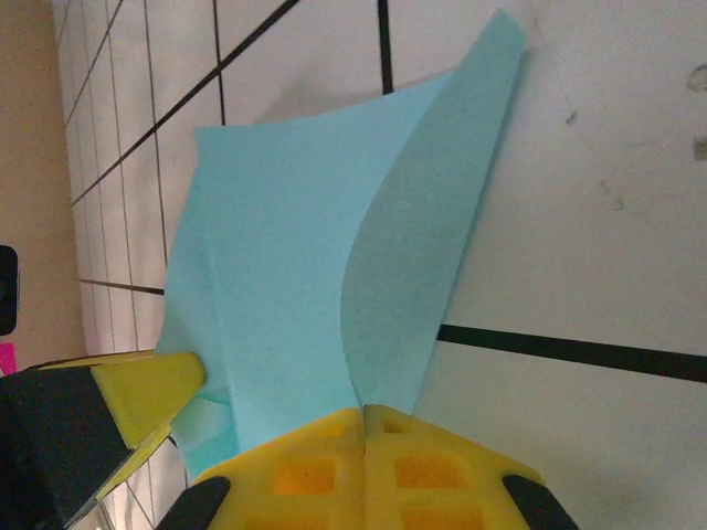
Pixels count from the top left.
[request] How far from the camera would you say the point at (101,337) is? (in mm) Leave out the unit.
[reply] 486
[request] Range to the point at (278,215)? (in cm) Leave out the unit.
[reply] 14.1
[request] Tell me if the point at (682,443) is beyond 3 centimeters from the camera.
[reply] Yes.
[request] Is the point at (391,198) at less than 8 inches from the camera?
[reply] Yes.
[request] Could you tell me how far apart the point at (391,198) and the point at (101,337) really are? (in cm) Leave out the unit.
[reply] 49.3
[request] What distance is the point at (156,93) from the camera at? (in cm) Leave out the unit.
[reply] 25.4
